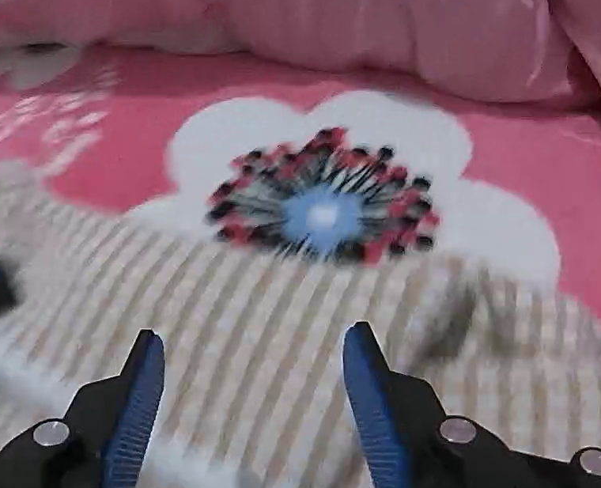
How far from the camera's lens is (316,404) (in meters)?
0.163

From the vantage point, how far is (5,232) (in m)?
0.236

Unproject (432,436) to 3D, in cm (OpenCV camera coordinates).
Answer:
(2.4, 3.4, 7.9)

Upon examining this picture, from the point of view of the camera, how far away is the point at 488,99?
1.019ft

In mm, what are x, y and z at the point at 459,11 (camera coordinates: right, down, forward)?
(105, -145, 274)

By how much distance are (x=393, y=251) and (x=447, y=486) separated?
18.7 centimetres

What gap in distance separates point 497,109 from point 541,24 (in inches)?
2.68

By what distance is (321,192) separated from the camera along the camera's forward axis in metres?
0.282

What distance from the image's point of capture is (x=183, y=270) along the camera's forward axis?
0.205 meters

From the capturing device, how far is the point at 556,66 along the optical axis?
0.280 metres

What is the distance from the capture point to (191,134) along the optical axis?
1.080 ft

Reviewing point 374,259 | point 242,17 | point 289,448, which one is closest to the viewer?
point 289,448

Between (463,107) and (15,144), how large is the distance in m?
0.357

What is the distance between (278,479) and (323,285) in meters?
0.080

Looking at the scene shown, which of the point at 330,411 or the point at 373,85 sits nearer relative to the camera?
the point at 330,411

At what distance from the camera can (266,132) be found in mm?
320

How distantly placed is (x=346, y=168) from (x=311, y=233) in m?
0.053

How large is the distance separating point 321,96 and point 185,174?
112 mm

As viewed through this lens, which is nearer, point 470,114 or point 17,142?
point 470,114

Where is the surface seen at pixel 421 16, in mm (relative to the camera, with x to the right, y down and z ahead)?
(81, -146, 285)

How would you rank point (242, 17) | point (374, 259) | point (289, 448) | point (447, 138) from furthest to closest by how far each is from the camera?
point (242, 17), point (447, 138), point (374, 259), point (289, 448)

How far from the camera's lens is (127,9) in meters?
0.343
